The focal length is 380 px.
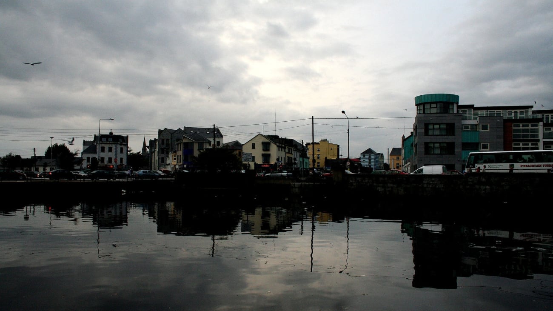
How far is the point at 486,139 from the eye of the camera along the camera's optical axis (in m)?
66.6

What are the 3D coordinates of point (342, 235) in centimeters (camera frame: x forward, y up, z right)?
(1827, -386, 319)

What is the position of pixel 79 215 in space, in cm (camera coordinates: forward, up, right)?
(2627, -415, -1372)

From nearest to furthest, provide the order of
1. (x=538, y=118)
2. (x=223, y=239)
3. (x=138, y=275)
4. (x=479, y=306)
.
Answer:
(x=479, y=306) < (x=138, y=275) < (x=223, y=239) < (x=538, y=118)

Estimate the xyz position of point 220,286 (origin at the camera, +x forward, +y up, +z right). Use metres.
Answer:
(9.80, -3.42, -1.47)

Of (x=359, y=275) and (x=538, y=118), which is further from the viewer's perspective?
(x=538, y=118)

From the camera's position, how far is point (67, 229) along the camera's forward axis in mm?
19078

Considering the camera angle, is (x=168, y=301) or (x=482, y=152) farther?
(x=482, y=152)

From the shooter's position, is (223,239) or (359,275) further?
(223,239)

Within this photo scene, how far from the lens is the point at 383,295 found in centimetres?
923

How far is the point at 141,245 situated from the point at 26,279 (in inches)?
201

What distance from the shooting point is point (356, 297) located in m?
9.06

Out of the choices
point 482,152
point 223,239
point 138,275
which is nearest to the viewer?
point 138,275

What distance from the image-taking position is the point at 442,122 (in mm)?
64062

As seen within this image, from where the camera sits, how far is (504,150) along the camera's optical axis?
2800 inches

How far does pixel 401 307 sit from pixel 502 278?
434 cm

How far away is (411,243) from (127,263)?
1121 cm

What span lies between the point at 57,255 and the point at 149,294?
6.12 meters

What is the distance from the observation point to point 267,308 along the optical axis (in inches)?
328

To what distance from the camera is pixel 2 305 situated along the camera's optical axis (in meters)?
8.32

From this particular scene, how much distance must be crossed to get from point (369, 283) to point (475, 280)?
309cm

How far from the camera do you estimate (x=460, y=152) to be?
63500 mm

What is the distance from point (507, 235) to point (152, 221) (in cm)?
1934
